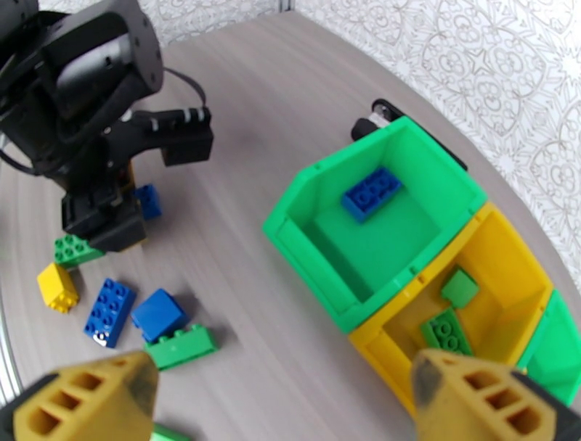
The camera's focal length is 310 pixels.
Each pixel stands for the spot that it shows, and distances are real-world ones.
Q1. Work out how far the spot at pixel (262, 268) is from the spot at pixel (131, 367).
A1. About 21 cm

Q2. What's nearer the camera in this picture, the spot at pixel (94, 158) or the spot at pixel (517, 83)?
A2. The spot at pixel (94, 158)

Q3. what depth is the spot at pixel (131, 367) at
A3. About 7 cm

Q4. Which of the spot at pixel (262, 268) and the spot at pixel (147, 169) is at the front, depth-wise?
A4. The spot at pixel (262, 268)

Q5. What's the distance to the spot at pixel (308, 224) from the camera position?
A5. About 31 cm

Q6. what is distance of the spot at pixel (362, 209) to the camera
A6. About 30 cm

